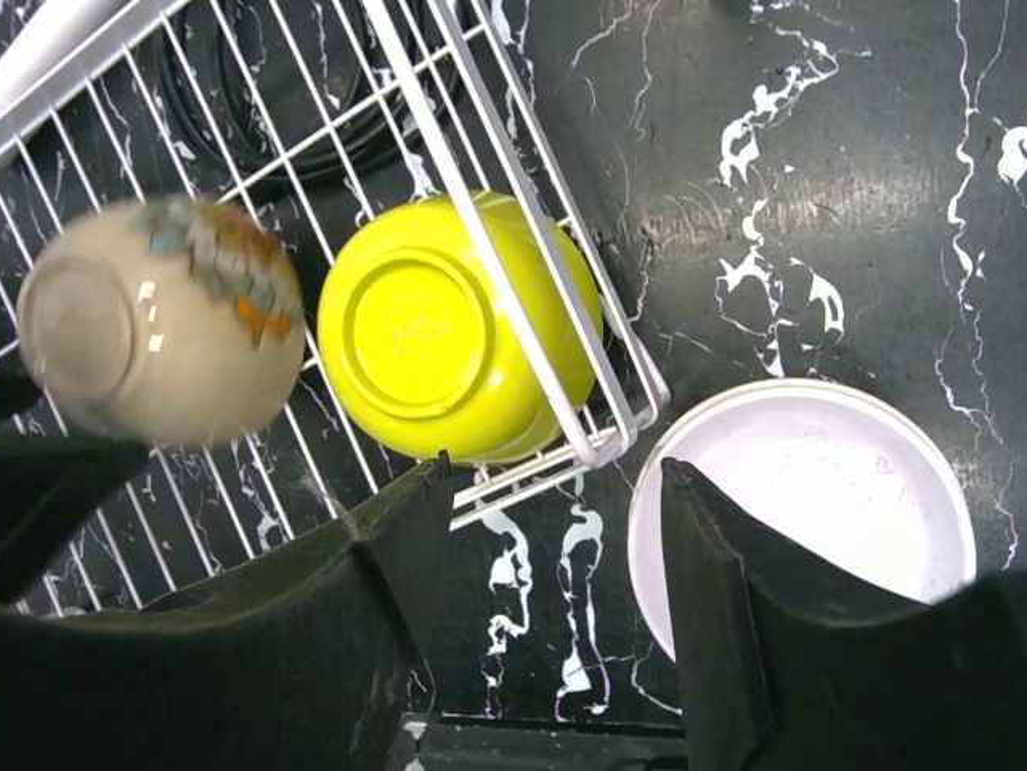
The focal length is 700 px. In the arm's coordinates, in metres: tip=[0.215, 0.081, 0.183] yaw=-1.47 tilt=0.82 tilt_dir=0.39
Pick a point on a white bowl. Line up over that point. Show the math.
White bowl: at (828, 498)
Where the gripper would land: (677, 397)
Error right in the image ≈ 0.064 m
Error up in the image ≈ -0.032 m
Image right, in the arm's axes = (cos(yaw), sin(yaw)) = (cos(-1.47), sin(-1.47)) = (0.101, -0.995)
Image up, in the arm's axes = (-sin(yaw), cos(yaw)) = (0.995, 0.101)
Move = error right × image right + error up × image up = 0.064 × (0.101, -0.995) + (-0.032) × (0.995, 0.101) = (-0.025, -0.067) m
Target = tip + move = (0.215, 0.081) + (-0.025, -0.067) = (0.190, 0.014) m
Length of the move = √((-0.025)² + (-0.067)²) = 0.072 m
Lined up already (within 0.02 m)? 0.072 ≥ 0.02, so no
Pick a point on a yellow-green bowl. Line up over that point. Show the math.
Yellow-green bowl: at (427, 328)
Where the gripper would land: (677, 397)
Error right in the image ≈ -0.072 m
Error up in the image ≈ 0.031 m
Image right, in the arm's axes = (cos(yaw), sin(yaw)) = (cos(-1.47), sin(-1.47)) = (0.101, -0.995)
Image up, in the arm's axes = (-sin(yaw), cos(yaw)) = (0.995, 0.101)
Move = error right × image right + error up × image up = -0.072 × (0.101, -0.995) + 0.031 × (0.995, 0.101) = (0.024, 0.075) m
Target = tip + move = (0.215, 0.081) + (0.024, 0.075) = (0.239, 0.156) m
Length of the move = √(0.024² + 0.075²) = 0.079 m
Lined up already (within 0.02 m)? 0.079 ≥ 0.02, so no
